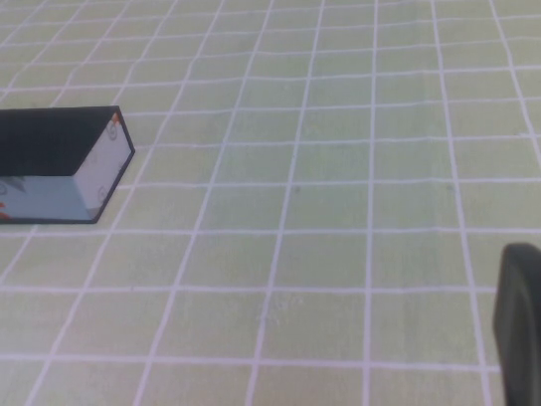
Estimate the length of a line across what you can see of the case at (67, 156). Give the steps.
Physical size ≈ 7.5 cm
Edge pixels: (67, 107), (67, 223)
Size in the image = 223 − 107 = 116 px
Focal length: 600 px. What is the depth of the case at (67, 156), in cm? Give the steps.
Depth = focal length × physical size ÷ size in the image = 600 × 7.5 ÷ 116 = 38.8 cm
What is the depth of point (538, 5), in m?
0.508
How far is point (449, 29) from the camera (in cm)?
49.4
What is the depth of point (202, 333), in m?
0.293
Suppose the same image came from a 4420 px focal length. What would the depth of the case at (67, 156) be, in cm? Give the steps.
Depth = focal length × physical size ÷ size in the image = 4420 × 7.5 ÷ 116 = 285.8 cm
